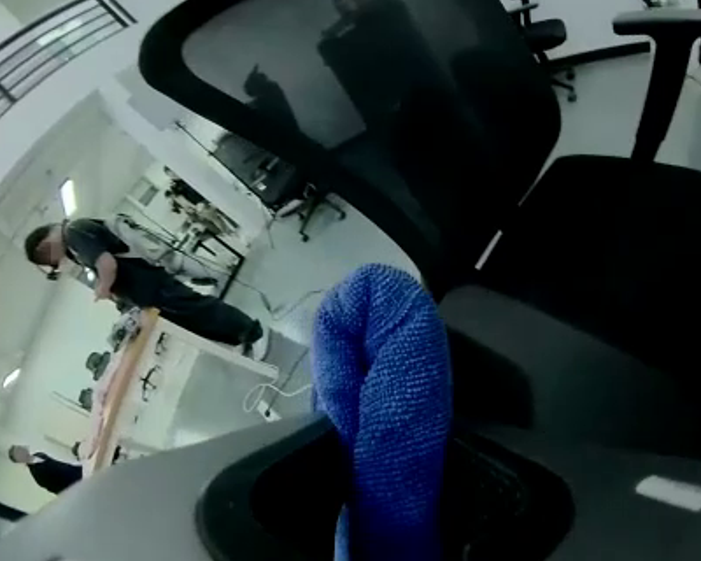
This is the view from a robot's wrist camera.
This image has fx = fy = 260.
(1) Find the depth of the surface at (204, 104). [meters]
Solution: I'd say 0.212 m.
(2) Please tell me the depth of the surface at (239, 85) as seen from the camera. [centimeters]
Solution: Around 21.3 cm.
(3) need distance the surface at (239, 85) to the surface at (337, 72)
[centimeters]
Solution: approx 9.9 cm
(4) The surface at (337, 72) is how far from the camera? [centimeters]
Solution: 23.4 cm.
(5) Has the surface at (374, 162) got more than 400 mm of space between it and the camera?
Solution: no
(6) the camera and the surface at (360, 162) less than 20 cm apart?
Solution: no
